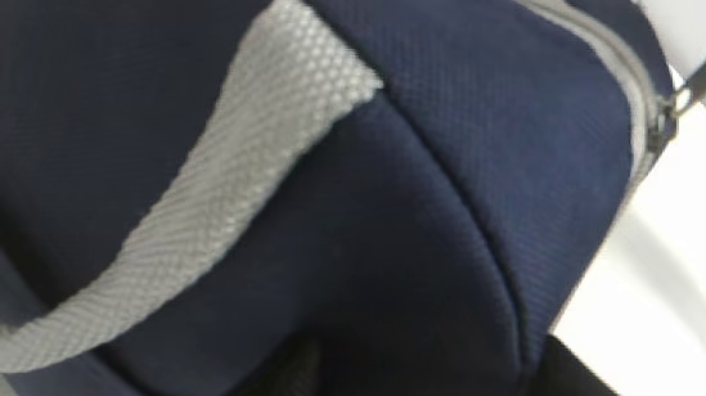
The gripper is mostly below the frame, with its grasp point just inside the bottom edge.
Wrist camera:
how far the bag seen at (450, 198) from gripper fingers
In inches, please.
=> 1.8 in
